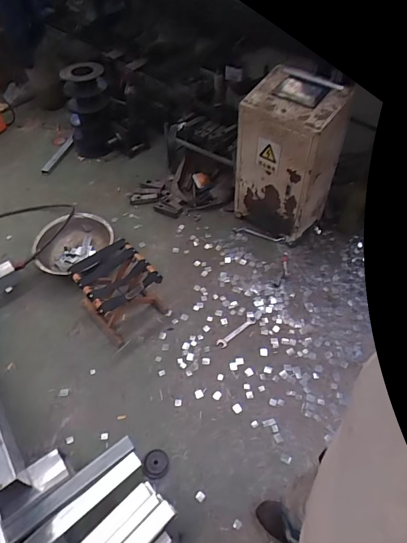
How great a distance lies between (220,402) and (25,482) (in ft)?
2.261

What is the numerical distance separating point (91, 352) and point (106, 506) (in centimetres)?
59.8

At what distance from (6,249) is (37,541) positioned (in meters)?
1.420

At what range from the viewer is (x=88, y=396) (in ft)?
4.820

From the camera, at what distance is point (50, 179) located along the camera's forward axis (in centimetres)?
233.3

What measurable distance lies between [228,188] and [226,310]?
29.11 inches

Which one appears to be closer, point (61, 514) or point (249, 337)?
point (61, 514)

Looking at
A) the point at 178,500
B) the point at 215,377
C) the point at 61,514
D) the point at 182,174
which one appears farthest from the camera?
the point at 182,174

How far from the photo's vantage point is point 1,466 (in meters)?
1.055

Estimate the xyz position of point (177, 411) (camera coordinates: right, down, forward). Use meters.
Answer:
(-0.097, 0.528, 1.430)

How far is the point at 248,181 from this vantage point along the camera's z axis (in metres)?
1.814

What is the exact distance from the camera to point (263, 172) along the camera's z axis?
173.0 cm

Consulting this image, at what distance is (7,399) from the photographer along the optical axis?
147.3 cm

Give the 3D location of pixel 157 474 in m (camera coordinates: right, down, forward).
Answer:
(-0.158, 0.690, 1.285)

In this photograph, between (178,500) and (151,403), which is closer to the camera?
(178,500)

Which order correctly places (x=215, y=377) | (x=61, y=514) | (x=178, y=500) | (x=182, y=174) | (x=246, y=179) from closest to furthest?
1. (x=61, y=514)
2. (x=178, y=500)
3. (x=215, y=377)
4. (x=246, y=179)
5. (x=182, y=174)

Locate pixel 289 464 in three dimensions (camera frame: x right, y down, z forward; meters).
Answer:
(0.296, 0.665, 1.306)

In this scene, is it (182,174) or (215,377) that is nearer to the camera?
(215,377)

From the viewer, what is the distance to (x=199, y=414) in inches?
55.97

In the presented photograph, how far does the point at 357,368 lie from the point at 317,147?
890mm

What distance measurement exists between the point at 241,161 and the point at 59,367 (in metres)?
1.203

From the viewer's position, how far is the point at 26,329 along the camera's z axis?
1.621m

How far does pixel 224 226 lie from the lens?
2018 millimetres
